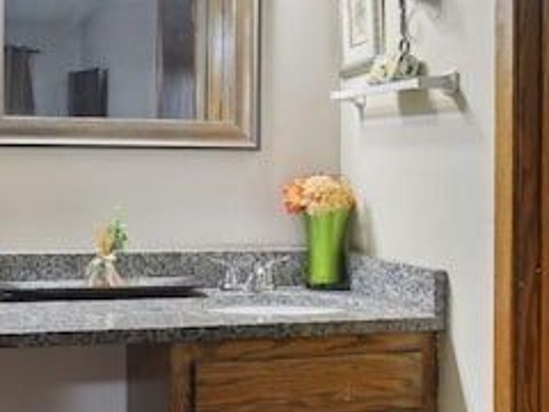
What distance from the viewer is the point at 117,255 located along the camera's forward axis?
8.29 feet

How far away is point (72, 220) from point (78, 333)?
2.44 ft

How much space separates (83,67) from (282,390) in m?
1.13

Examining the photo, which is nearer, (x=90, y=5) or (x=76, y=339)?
(x=76, y=339)

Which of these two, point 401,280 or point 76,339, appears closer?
point 76,339

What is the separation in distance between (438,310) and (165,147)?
97cm

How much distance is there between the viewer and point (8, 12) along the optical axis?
97.2 inches

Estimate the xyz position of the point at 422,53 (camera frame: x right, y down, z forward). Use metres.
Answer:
(0.38, -0.39, 2.27)

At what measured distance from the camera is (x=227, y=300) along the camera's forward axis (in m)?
2.44

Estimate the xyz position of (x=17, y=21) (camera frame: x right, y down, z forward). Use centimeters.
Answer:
(-73, -53, 248)

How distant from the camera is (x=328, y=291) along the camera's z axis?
102 inches

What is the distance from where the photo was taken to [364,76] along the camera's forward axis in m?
2.60

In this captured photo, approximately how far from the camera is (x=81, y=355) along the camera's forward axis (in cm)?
250

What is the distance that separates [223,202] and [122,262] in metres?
0.37

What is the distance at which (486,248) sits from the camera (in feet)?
6.40

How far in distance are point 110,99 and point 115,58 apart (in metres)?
0.12

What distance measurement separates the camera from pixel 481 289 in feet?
6.48

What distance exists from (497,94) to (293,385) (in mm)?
791

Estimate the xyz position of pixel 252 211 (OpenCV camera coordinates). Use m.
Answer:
(-0.07, 0.02, 2.73)

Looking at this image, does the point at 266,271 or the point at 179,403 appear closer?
the point at 179,403

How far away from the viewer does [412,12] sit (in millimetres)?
2324
